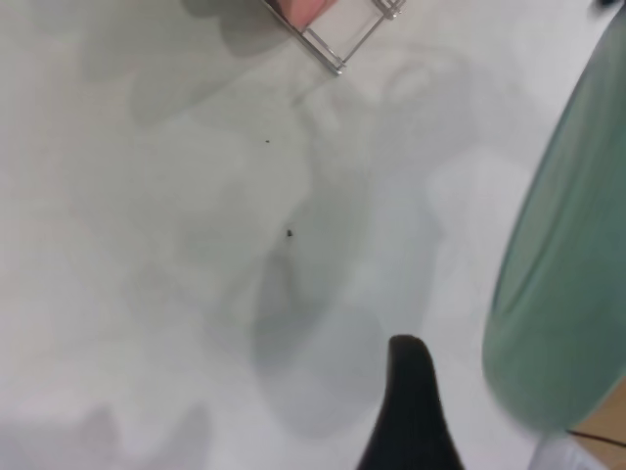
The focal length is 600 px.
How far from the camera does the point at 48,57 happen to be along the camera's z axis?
13.75 inches

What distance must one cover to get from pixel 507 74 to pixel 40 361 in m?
0.434

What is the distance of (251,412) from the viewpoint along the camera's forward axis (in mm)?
347

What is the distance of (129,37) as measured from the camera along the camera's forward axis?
376 mm

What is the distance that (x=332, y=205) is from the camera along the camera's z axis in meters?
0.411

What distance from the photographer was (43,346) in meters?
0.308

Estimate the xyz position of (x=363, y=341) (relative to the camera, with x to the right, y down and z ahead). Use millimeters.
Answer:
(29, 65, 393)

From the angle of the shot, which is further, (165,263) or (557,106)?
(557,106)

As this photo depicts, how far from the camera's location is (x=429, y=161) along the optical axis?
46.3cm

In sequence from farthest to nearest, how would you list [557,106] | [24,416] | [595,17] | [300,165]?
[595,17], [557,106], [300,165], [24,416]

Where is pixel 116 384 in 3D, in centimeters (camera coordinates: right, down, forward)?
(-10.7, 7.5, 31.8)

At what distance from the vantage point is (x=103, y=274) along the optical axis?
1.083 ft

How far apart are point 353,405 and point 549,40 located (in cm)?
40.6

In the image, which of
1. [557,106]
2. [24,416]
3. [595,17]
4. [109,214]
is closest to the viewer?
[24,416]

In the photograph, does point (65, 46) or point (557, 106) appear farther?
point (557, 106)

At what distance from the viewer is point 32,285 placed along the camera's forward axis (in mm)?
313

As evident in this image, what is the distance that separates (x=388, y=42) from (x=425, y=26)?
4.6cm

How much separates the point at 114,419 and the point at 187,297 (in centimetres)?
7.5

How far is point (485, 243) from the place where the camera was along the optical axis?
1.535 ft

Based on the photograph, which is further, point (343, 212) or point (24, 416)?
point (343, 212)

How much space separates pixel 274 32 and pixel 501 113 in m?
0.211

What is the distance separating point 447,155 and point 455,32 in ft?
0.388

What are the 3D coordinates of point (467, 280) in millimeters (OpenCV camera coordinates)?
(110, 29, 449)
